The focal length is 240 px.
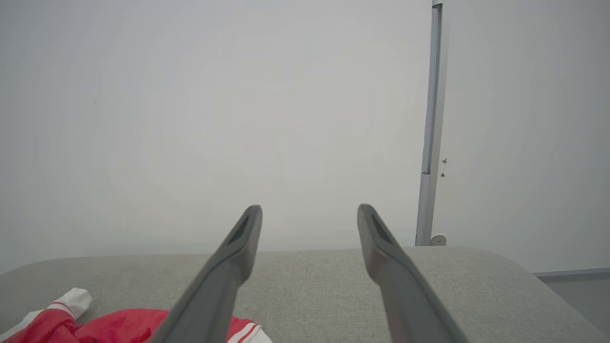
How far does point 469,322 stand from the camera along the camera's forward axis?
11.20 inches

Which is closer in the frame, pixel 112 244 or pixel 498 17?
pixel 498 17

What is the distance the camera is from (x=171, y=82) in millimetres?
535

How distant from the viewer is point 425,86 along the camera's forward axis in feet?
1.705

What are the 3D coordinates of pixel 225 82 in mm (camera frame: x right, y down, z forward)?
(-185, -245, 533)

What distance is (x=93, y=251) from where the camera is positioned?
0.669 meters

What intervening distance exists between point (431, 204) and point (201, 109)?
660 millimetres

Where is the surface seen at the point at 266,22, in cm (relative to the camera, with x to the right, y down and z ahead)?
(-8.5, -36.0, 49.9)

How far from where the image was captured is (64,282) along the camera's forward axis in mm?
419

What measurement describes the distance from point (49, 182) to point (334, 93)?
31.54 inches

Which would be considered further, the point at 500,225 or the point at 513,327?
the point at 500,225

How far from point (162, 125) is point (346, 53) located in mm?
462

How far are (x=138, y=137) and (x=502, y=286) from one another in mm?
796

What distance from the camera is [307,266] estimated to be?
1.374ft

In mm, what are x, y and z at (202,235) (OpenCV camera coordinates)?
(-285, 125, 642)

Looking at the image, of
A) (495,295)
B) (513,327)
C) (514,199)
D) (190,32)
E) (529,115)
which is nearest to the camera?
(513,327)

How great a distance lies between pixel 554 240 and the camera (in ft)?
2.322

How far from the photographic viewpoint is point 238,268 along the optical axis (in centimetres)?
8.0

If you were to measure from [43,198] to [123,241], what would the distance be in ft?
0.847

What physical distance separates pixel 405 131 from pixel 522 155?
1.240 ft

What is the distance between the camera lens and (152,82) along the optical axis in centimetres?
53.6

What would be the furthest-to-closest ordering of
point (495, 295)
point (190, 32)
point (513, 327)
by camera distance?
point (190, 32), point (495, 295), point (513, 327)

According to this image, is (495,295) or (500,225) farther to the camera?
(500,225)
